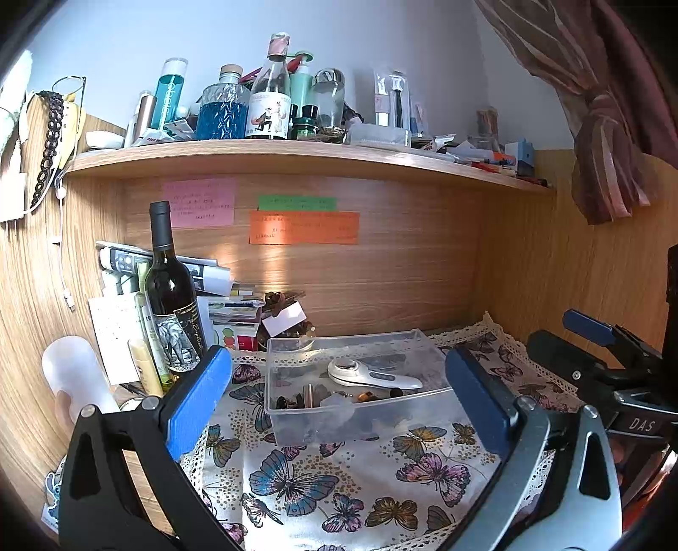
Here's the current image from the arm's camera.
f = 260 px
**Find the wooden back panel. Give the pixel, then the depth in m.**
<382, 271>, 0.533 m

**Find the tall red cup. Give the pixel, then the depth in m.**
tall red cup not visible

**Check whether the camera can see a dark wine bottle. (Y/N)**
Y

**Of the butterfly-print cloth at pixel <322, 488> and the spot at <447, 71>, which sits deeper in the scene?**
the spot at <447, 71>

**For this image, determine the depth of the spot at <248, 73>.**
0.370 m

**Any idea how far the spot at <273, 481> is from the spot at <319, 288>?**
0.361 m

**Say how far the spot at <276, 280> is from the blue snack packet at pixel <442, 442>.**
not in this picture

